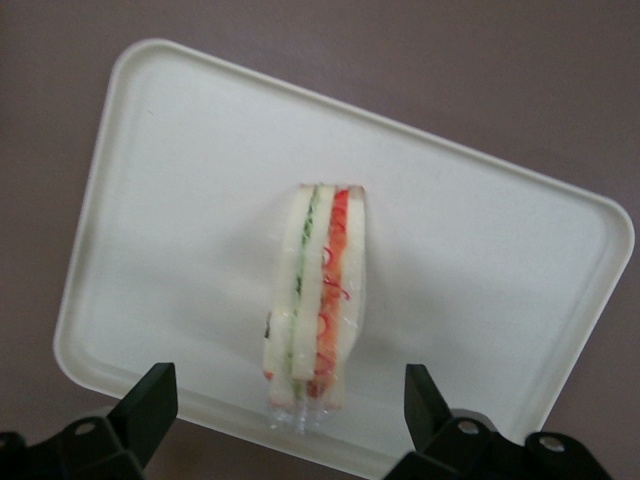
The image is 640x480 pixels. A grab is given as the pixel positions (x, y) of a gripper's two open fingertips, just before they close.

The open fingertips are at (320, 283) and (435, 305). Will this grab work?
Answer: No

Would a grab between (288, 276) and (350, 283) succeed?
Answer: No

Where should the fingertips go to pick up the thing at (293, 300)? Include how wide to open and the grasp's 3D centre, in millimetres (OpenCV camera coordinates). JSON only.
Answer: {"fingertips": [[260, 290], [375, 308]], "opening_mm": 77, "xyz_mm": [-3, 36, 255]}

